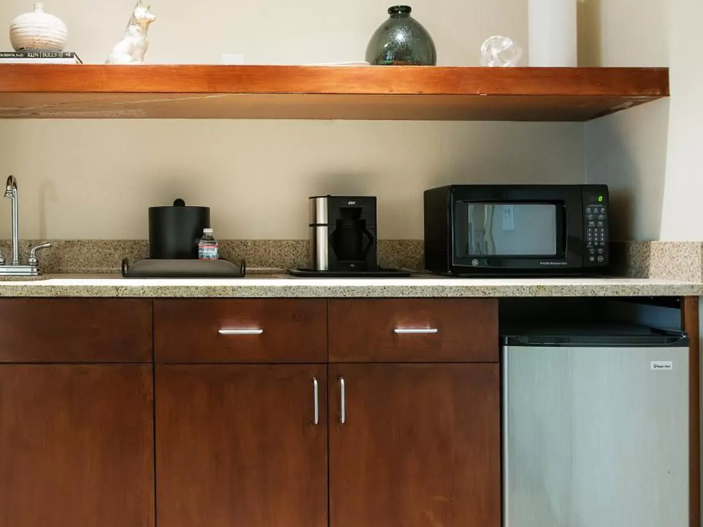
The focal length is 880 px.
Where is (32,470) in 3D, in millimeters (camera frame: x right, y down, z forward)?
(-787, 511, 2093)

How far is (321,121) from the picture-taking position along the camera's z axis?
113 inches

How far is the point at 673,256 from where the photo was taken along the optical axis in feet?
7.91

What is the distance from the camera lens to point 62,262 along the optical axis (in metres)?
2.74

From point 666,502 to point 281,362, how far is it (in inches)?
39.4

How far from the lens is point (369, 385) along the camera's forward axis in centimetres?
220

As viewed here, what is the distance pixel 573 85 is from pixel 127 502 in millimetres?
1615

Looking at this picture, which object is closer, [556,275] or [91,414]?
[91,414]

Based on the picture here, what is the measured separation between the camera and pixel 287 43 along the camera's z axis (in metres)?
2.86

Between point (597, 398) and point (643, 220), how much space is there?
65cm

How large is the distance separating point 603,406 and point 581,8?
1434 millimetres

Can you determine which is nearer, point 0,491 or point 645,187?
point 0,491

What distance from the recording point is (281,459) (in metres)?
2.16

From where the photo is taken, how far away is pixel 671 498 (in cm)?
222

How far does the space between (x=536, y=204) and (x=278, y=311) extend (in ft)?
2.84

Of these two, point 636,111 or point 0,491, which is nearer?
point 0,491

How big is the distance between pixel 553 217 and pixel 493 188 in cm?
19

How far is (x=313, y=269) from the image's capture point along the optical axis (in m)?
2.67

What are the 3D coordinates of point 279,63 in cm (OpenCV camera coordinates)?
(-24, -64, 288)

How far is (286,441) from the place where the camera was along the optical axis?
7.10 ft

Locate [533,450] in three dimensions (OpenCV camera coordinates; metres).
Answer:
(0.44, 0.46, 2.21)
